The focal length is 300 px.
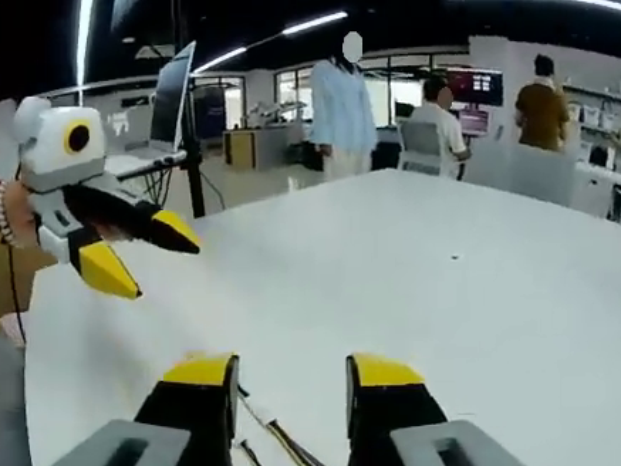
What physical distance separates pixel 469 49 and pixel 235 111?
4.81 meters

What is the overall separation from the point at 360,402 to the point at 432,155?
2.36m

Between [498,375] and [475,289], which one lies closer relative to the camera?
[498,375]

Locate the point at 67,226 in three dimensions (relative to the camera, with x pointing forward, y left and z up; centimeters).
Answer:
(16.2, 17.2, 0.4)

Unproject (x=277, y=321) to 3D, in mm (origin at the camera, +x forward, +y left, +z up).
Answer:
(325, 35, -99)

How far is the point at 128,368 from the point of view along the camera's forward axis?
0.782 feet

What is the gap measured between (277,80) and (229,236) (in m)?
5.94

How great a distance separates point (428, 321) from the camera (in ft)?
1.02

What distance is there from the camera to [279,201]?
30.32 inches

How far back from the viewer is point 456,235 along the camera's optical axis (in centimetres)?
53.2

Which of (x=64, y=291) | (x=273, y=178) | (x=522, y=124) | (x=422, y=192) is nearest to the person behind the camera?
(x=64, y=291)

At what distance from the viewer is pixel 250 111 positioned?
5497mm

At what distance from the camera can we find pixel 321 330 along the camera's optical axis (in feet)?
1.02

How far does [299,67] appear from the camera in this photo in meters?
5.43

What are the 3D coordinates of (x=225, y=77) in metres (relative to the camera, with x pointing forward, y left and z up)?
(5.207, 1.636, 3.089)

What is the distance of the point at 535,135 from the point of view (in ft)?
5.55

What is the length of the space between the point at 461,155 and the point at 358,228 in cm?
191.5

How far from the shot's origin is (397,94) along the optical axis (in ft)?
17.77

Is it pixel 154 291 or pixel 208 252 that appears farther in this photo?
pixel 208 252

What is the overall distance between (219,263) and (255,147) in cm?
480.8

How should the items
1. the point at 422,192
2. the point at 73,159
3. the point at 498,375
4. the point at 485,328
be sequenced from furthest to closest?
the point at 422,192 > the point at 485,328 > the point at 498,375 > the point at 73,159

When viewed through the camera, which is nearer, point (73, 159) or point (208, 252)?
point (73, 159)

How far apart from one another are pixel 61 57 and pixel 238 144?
367.2 centimetres
